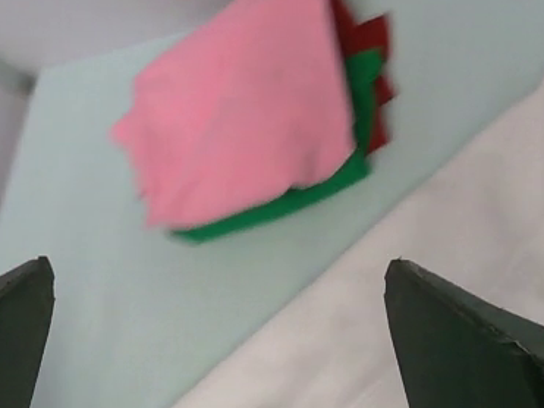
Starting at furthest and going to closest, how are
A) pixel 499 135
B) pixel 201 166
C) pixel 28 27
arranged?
pixel 28 27
pixel 201 166
pixel 499 135

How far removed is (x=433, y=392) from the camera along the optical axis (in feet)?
0.388

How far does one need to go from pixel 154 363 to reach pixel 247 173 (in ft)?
0.737

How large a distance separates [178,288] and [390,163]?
0.245 meters

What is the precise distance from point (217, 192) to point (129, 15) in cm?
33.0

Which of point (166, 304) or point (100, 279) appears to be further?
point (100, 279)

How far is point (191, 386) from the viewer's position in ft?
1.766

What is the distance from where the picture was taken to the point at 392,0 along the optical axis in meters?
0.556

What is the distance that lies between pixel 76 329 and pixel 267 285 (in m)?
0.258

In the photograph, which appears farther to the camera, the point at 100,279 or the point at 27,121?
the point at 27,121

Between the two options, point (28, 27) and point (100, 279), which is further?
point (28, 27)

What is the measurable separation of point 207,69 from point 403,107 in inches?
7.11

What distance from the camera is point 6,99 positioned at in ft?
2.988

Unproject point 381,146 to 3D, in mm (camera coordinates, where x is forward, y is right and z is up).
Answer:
(512, 95, 51)

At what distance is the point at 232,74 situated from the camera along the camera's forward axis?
1.688 feet

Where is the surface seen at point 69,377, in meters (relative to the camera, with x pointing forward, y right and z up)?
(0.626, -0.227, -0.195)

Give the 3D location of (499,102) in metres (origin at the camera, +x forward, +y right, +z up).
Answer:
(0.470, 0.180, 0.081)

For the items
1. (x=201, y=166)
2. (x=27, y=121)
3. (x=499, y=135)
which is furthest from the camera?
(x=27, y=121)

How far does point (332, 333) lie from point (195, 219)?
15.4 centimetres

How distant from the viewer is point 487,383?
9.5cm

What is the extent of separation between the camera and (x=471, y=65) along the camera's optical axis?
1.618 ft

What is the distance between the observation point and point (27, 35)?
0.779 meters

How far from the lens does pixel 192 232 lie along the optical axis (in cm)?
56.6
